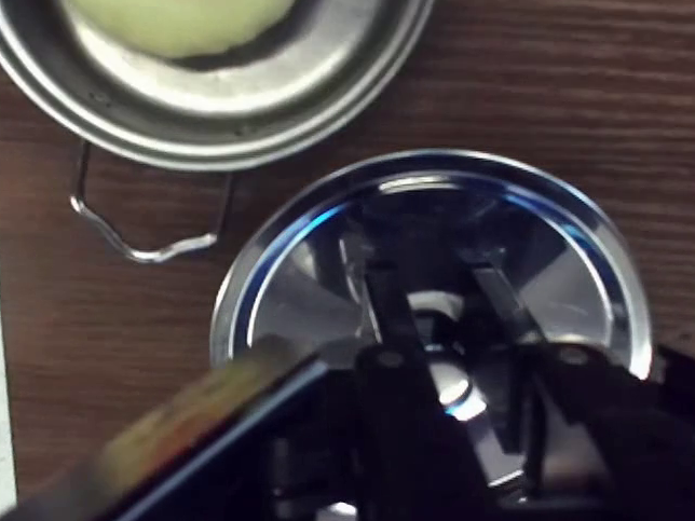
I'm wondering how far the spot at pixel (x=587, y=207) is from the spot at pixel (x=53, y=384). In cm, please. about 15.1 cm
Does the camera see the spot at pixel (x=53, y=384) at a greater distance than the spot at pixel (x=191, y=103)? yep
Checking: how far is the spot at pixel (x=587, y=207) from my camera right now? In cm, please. about 17.1 cm
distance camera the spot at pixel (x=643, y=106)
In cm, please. about 19.0 cm
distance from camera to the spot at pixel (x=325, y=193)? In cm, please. about 17.1 cm
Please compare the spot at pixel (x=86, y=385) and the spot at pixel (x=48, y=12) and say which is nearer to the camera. the spot at pixel (x=48, y=12)
